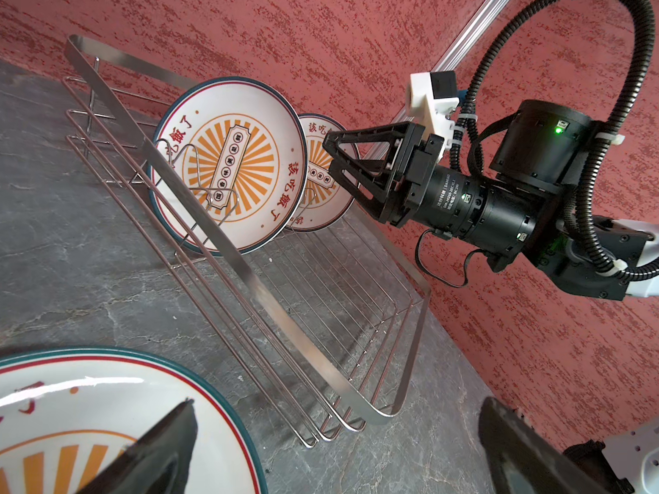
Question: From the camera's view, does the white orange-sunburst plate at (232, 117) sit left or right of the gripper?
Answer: left

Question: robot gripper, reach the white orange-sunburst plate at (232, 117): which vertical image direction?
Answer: up

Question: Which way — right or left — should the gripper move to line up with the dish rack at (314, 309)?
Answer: left

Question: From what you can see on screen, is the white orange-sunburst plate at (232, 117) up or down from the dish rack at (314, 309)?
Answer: up

